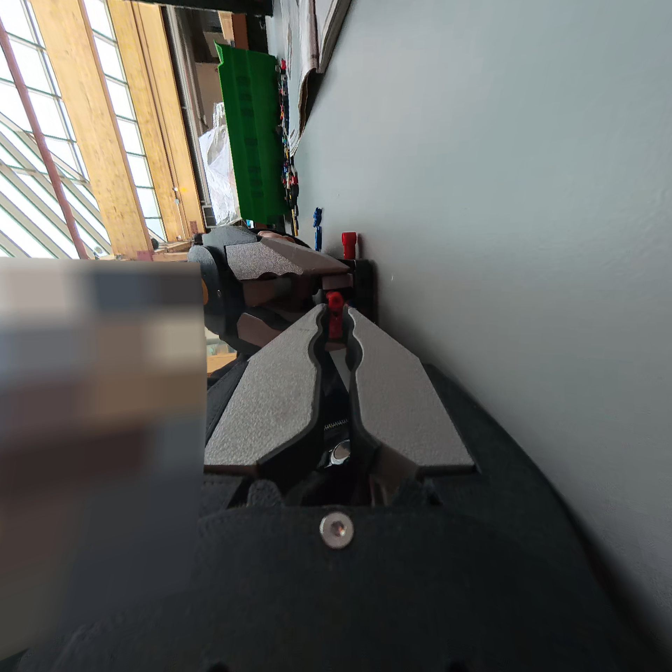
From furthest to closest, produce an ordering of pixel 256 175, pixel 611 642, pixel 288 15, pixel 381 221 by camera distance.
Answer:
pixel 256 175 > pixel 288 15 > pixel 381 221 > pixel 611 642

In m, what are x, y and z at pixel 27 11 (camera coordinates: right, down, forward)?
(-4.515, -4.756, 4.130)

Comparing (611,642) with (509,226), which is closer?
(611,642)

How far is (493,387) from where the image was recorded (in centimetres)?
7.5

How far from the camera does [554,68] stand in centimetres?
5.1

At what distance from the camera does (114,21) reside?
4.882 meters

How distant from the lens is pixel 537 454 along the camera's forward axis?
0.065 m

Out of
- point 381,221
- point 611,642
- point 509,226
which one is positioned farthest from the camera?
point 381,221

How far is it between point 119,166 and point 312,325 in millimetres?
6016

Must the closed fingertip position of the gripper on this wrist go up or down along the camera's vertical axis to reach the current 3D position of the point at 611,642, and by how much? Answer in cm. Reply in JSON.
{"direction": "down", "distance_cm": 5.9}

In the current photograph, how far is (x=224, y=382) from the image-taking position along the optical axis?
0.285ft

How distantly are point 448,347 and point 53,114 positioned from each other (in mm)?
7362

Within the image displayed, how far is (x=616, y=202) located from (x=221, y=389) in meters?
0.096

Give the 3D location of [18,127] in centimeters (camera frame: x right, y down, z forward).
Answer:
(-502.8, -329.9, 446.3)

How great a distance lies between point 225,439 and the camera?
70mm

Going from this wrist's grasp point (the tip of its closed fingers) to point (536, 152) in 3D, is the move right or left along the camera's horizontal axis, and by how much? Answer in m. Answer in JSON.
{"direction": "right", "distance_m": 0.040}

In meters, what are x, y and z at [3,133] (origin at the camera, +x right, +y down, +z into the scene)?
(-5.175, -3.155, 4.385)

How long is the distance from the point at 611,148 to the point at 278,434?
0.275 ft

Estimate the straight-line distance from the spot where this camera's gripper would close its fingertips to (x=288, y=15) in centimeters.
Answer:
39.4

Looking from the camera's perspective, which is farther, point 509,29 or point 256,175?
point 256,175

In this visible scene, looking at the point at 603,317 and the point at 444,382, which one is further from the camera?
the point at 444,382

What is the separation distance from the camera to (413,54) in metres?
0.094

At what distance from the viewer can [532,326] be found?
0.203ft

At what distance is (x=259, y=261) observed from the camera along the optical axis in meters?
0.186

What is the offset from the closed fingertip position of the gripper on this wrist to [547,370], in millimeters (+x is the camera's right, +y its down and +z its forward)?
(45, 21, -93)

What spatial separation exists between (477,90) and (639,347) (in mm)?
68

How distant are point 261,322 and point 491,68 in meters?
0.175
